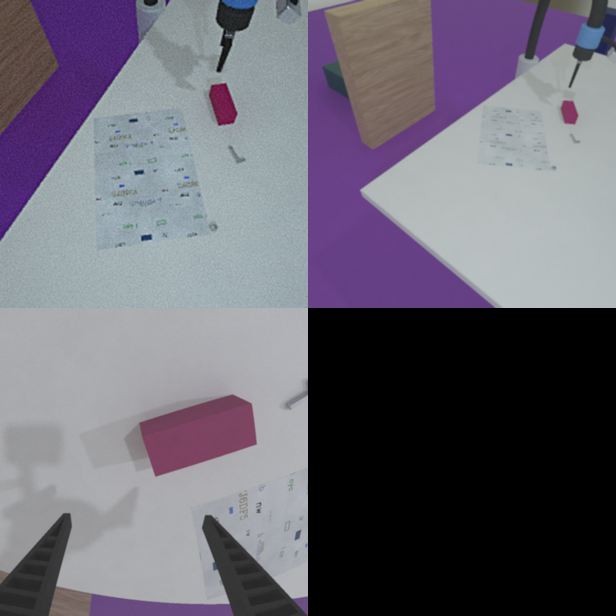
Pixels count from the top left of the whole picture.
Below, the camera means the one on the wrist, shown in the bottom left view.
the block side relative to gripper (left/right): right
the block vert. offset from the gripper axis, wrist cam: up 3.2 cm
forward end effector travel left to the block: 6.3 cm
